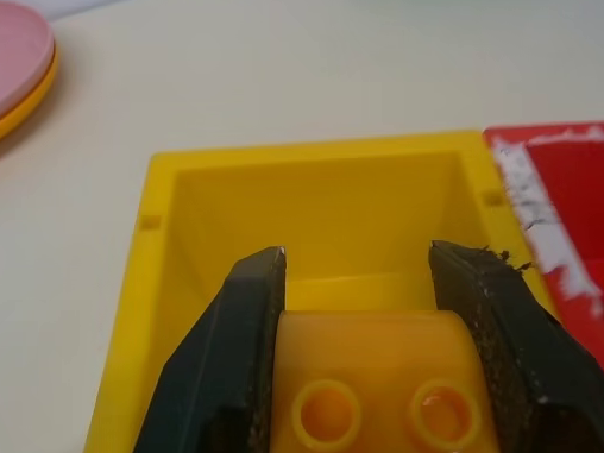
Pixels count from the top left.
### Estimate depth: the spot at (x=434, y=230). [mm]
187 millimeters

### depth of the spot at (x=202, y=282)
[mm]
187 millimeters

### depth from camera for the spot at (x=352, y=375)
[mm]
75 millimeters

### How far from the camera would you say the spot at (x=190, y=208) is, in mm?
177 millimeters

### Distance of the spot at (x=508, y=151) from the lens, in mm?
159 millimeters

